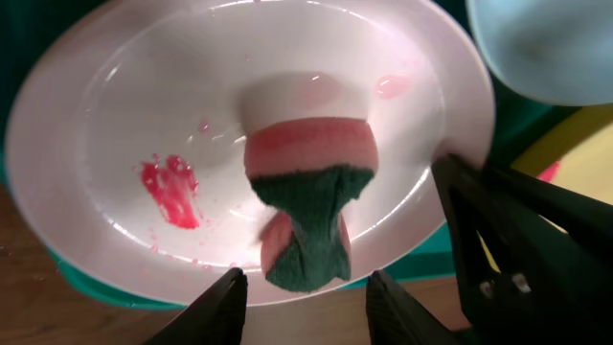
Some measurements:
Given point (125,203) and point (46,196), return the one closer to the camera.
Answer: point (46,196)
Estimate how far from the lens point (338,313) is. (in millimetres) A rough figure will do.
Answer: 309
Taking point (150,133) as the reference, how far behind it is point (139,195) in depth? (in millimetres) A rough figure will do.
Answer: 21
Which is at a greater distance from the camera, point (481,122) or point (57,131)?
Answer: point (481,122)
Calculate the distance from point (139,195) to point (338,313). (in millimetres) A rough figure will do.
Answer: 239
